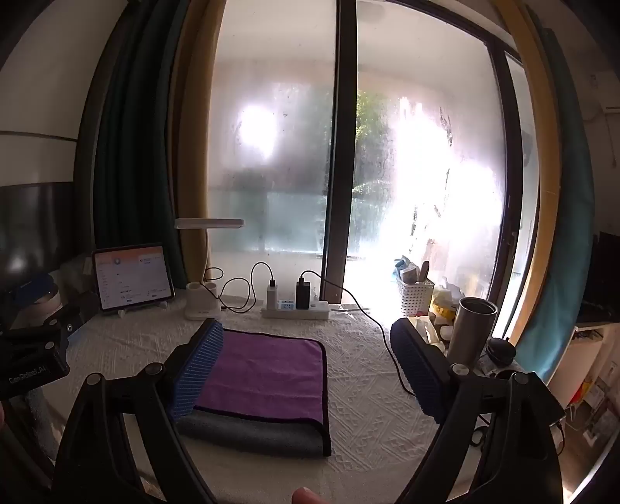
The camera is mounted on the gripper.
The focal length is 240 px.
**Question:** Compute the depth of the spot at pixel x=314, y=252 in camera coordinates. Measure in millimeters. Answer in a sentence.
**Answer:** The range from the camera to the spot at pixel x=314, y=252 is 851 millimeters.

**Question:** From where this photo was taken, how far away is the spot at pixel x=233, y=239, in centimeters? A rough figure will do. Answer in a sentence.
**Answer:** The spot at pixel x=233, y=239 lies at roughly 82 centimeters from the camera.

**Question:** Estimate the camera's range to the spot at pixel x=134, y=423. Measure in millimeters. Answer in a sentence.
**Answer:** The spot at pixel x=134, y=423 appears at a camera distance of 222 millimeters.

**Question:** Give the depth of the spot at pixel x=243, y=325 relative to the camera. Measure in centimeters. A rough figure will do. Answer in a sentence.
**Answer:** Seen from the camera, the spot at pixel x=243, y=325 lies at a depth of 58 centimeters.

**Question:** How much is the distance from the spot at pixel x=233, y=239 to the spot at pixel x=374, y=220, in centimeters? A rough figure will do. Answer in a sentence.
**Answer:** The spot at pixel x=233, y=239 and the spot at pixel x=374, y=220 sit about 50 centimeters from each other.

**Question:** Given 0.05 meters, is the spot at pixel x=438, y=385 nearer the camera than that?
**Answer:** No

